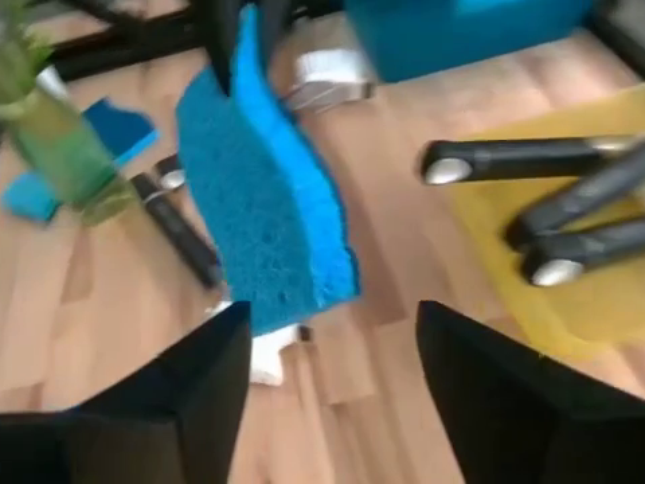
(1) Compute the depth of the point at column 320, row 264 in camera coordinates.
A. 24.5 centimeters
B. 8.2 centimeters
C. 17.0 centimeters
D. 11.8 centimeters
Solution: D.
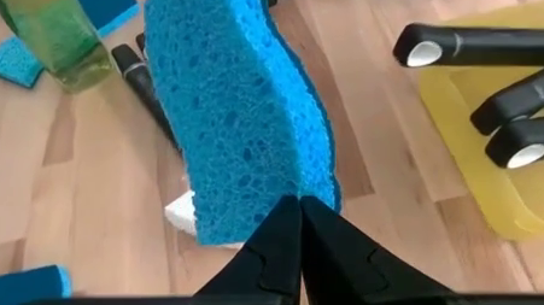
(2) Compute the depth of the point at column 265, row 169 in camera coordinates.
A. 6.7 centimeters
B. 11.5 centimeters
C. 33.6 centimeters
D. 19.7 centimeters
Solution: B.
